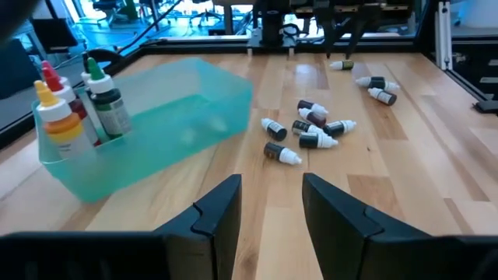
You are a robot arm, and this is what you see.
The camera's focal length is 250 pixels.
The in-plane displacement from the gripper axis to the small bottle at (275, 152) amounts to 2 cm to the right and 6 cm down.
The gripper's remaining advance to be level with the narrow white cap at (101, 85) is 22 cm.
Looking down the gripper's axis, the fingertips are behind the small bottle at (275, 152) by 19 cm.
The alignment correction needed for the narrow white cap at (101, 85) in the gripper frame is 19 cm to the left and 2 cm up.
